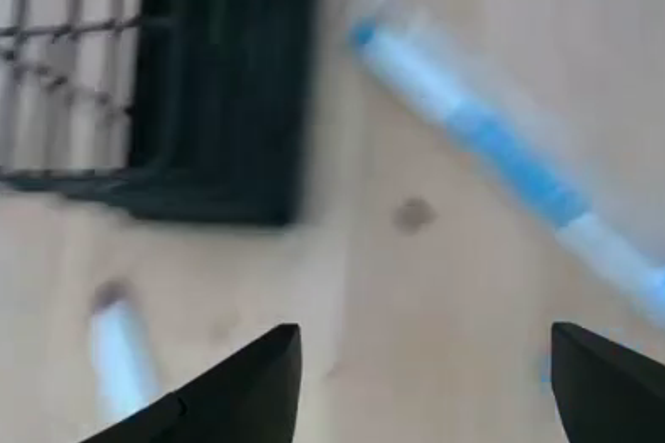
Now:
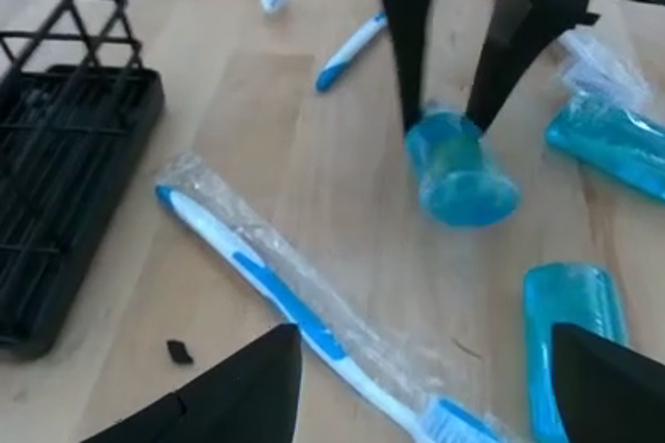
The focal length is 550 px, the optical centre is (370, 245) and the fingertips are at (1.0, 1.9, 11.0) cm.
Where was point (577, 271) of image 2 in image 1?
out of view
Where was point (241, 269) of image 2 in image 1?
[457, 133]
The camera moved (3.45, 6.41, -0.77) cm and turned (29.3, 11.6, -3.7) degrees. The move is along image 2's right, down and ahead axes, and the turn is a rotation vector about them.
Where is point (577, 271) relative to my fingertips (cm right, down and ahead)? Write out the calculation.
Same point in image 1: out of view, so can't triangulate
Depth by eye ~ 20.2 cm
Right of the camera = (x - centre x) * depth / focal length = (577 - 370) * 20.2 / 550 = 7.6 cm
Down from the camera = (y - centre y) * depth / focal length = (271 - 245) * 20.2 / 550 = 1.0 cm
Offset = (right, down, depth) - fingertips = (7.6, 1.0, 20.2) - (1.0, 1.9, 11.0) = (6.6, -0.9, 9.2) cm
Would the fingertips close on that exact spot? no
